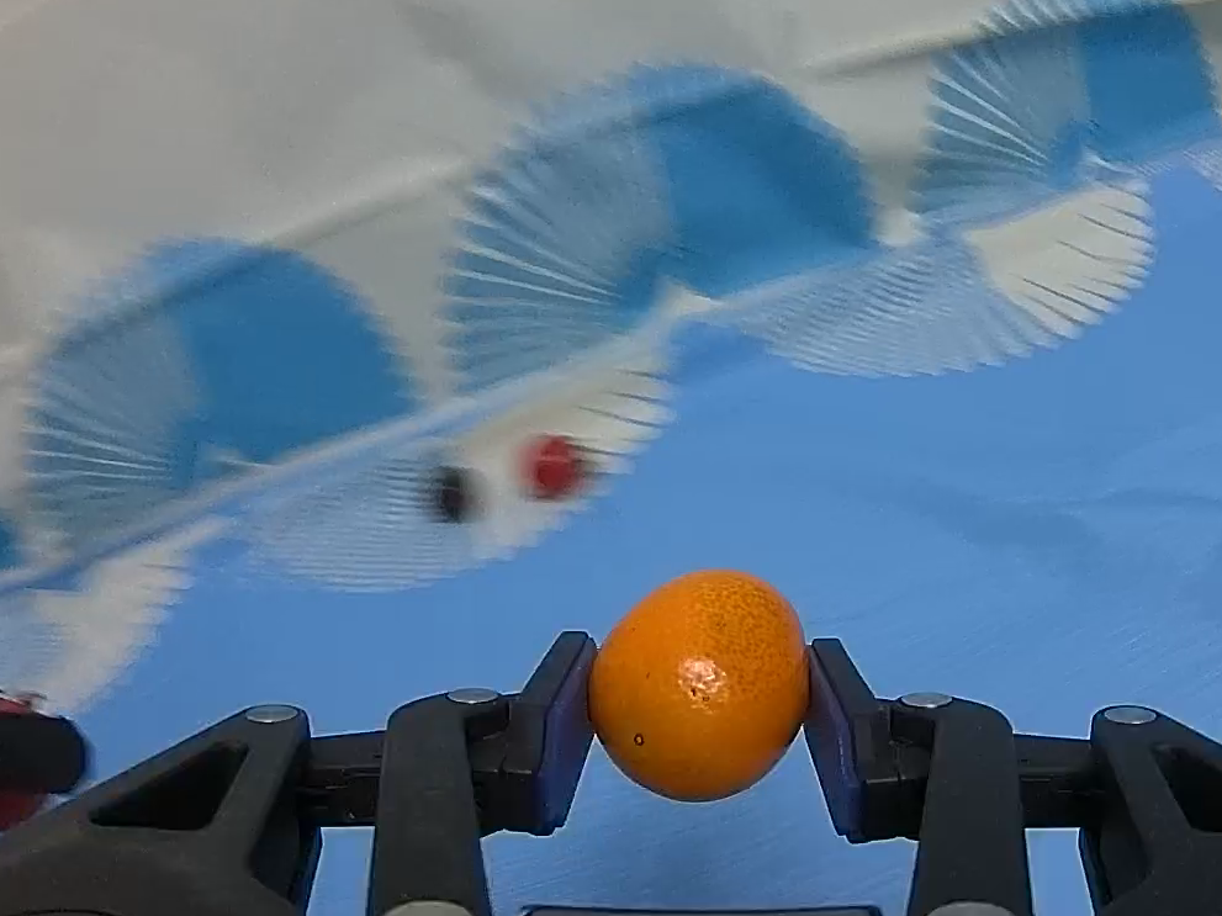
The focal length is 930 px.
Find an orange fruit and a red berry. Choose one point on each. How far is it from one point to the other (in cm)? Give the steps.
Orange fruit: pixel (699, 681), depth ≈ 12.1 cm
Red berry: pixel (556, 464), depth ≈ 44.1 cm
Offset in the image plane ≈ 7.3 cm
Depth offset = 44.1 − 12.1 = 32.0 cm
Distance = √(offset in the image plane² + depth offset²) = √(7.3² + 32.0²) = 32.8 cm
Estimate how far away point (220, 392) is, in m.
0.50
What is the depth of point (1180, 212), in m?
0.49
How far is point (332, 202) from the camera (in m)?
0.49
